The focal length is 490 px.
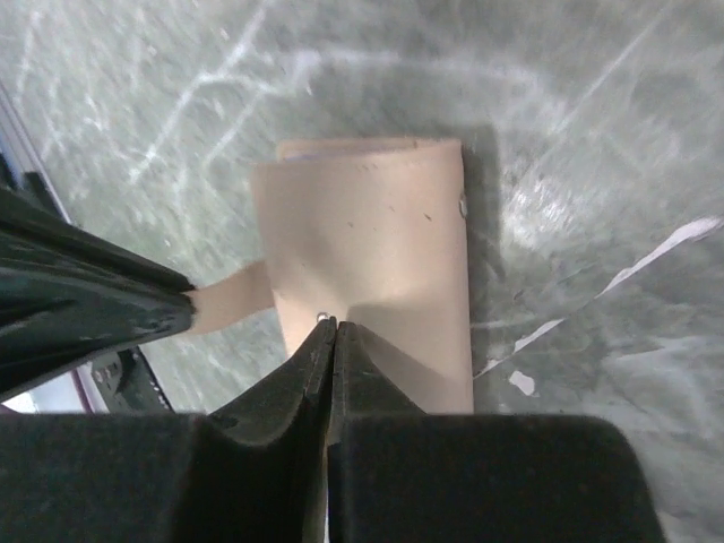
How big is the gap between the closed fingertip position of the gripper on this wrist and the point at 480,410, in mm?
50

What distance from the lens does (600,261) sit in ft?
0.375

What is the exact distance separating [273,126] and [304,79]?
0.025m

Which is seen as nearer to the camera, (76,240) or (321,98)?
(76,240)

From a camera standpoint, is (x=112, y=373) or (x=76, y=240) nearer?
(x=76, y=240)

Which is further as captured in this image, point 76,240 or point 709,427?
point 76,240

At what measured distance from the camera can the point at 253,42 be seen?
177mm

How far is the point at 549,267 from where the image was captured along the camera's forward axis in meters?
0.123

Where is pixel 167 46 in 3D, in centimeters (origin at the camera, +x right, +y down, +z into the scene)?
(-8.8, -10.1, 21.8)

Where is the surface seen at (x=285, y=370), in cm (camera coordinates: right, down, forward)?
(-1.6, 2.0, 10.1)

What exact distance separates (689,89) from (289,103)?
121 millimetres

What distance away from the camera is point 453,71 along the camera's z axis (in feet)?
0.417

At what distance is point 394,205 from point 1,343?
0.115 metres

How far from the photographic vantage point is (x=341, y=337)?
0.416 feet

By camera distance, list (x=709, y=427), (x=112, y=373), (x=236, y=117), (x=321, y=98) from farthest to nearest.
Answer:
(x=112, y=373) > (x=236, y=117) > (x=321, y=98) > (x=709, y=427)

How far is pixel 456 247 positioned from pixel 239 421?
7.4 cm

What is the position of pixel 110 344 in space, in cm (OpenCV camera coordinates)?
(-7.8, 2.3, 15.1)

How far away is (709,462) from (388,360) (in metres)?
0.077

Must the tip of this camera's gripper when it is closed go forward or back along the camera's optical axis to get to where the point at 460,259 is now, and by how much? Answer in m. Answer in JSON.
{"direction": "back", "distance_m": 0.019}

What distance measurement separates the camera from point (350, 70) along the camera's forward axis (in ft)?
0.492

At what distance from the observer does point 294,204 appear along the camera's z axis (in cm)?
14.9

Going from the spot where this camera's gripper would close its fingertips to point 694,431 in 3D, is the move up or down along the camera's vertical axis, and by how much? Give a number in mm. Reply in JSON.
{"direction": "down", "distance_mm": 18}

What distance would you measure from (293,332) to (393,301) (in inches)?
2.03

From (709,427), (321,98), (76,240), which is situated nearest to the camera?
(709,427)

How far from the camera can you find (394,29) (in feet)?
0.444

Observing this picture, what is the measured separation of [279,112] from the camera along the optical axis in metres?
0.177

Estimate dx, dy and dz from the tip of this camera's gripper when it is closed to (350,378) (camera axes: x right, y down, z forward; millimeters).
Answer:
(6, 3, -53)
